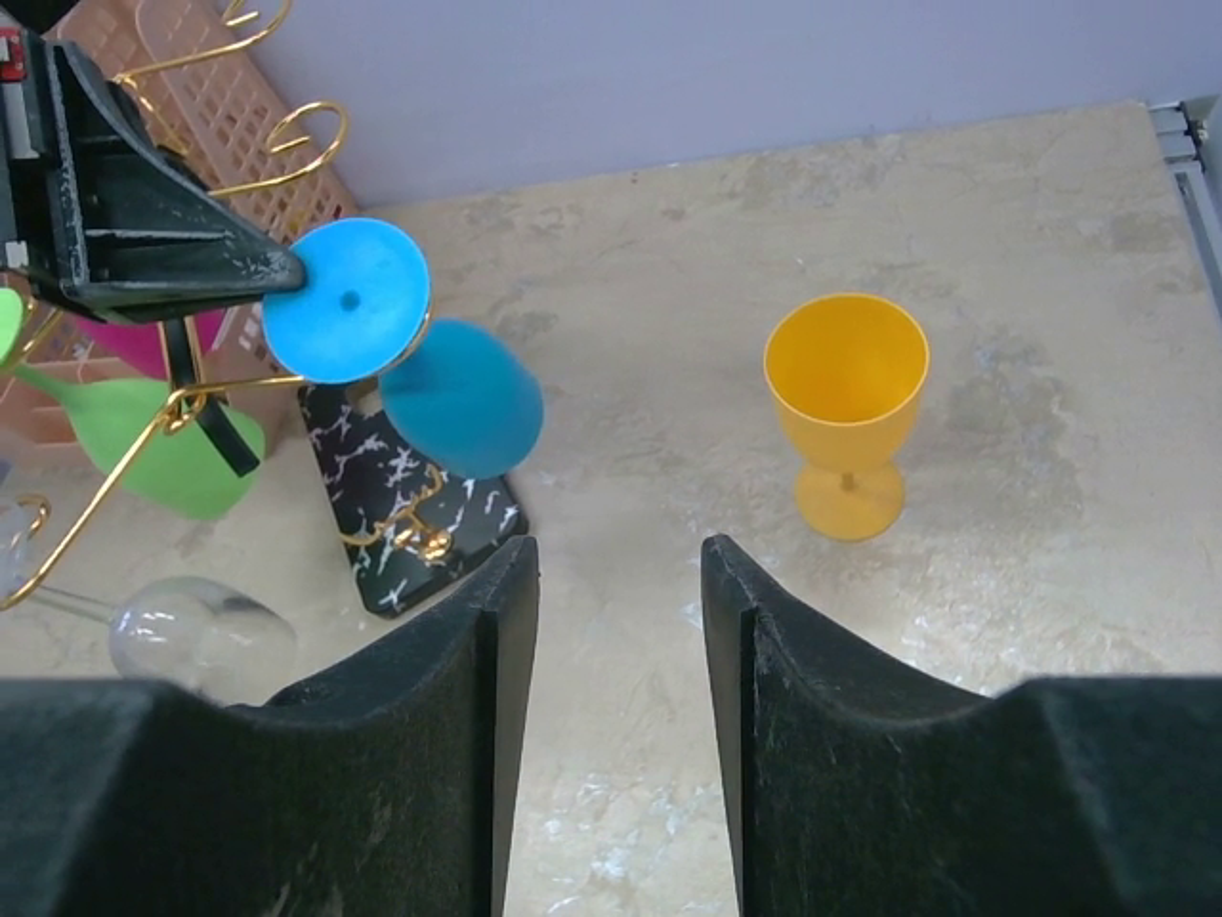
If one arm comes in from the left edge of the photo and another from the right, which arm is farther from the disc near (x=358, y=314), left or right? right
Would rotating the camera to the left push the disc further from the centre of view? no
